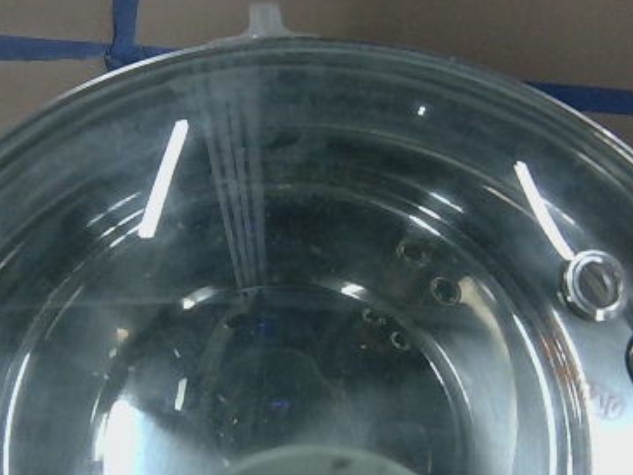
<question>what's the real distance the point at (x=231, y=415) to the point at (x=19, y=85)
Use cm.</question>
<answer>16.7 cm</answer>
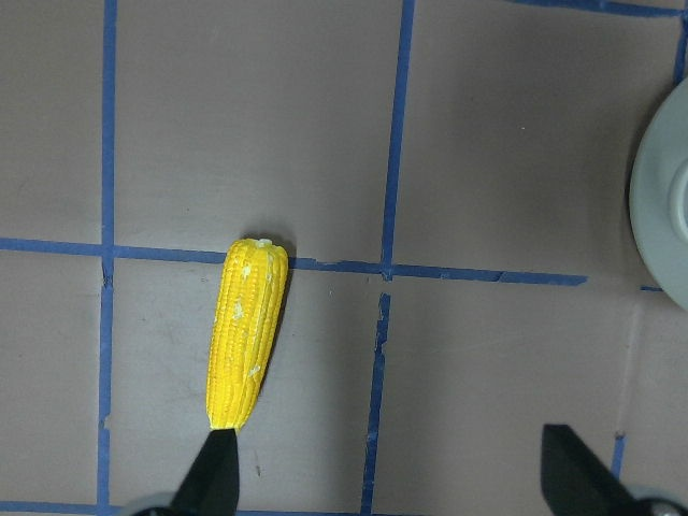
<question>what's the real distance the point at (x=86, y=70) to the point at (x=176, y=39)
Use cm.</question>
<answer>7.7 cm</answer>
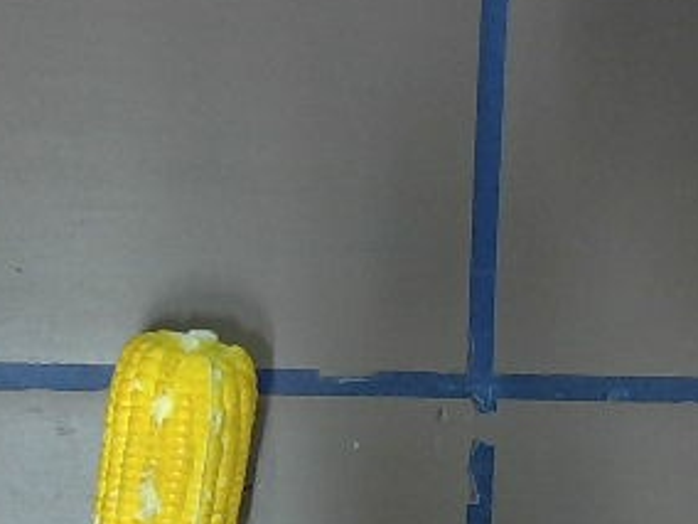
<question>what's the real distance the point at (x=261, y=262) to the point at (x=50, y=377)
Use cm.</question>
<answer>8.9 cm</answer>
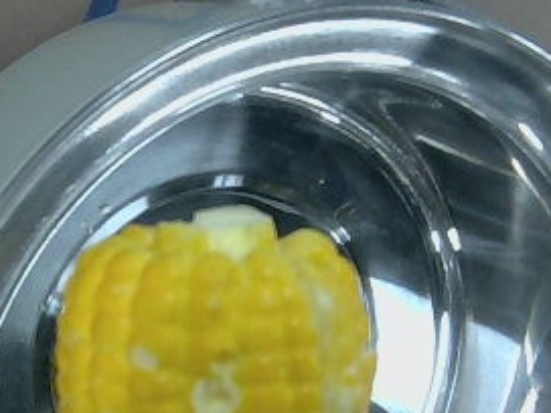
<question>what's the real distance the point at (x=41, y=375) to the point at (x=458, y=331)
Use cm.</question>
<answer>15.7 cm</answer>
